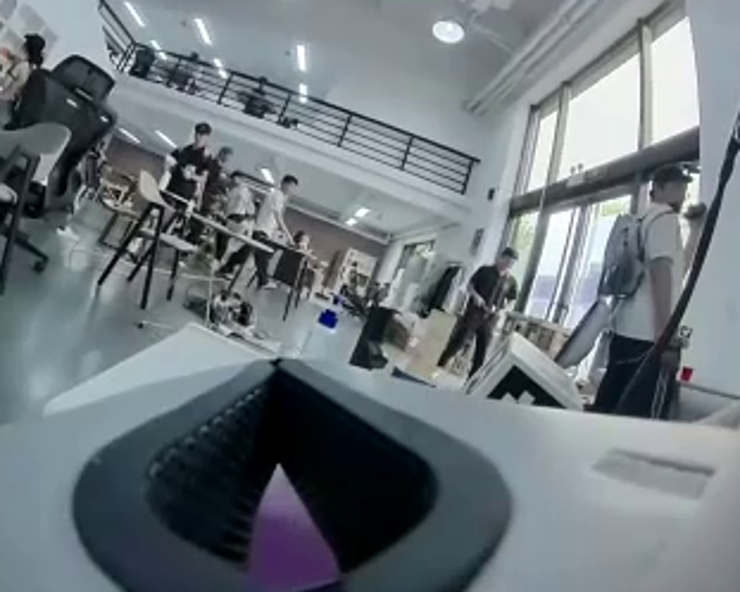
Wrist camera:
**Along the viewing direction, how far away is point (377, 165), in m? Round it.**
Estimated at 6.24 m.

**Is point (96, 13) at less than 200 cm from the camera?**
No

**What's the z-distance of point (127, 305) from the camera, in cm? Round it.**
180 cm, roughly.

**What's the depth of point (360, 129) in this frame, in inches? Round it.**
The camera is 250 in from point (360, 129).

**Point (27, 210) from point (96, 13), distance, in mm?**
About 3810 mm.

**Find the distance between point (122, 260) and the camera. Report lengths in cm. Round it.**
It's about 267 cm away.

